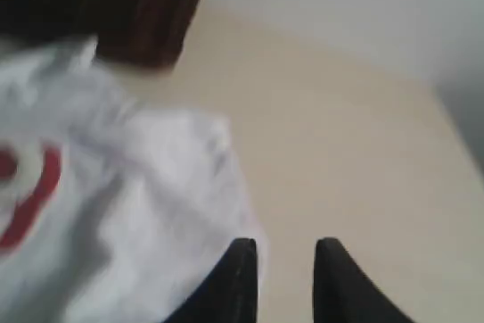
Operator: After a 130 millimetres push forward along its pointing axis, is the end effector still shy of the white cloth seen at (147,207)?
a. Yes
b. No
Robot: a. Yes
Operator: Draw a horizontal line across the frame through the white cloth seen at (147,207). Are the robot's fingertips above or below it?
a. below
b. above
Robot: a. below
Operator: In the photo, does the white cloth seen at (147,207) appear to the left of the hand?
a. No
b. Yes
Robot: b. Yes
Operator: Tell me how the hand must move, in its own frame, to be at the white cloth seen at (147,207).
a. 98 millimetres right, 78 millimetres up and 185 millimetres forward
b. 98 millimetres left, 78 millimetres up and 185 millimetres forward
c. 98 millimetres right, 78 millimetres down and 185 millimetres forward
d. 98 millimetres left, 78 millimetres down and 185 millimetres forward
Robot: d. 98 millimetres left, 78 millimetres down and 185 millimetres forward
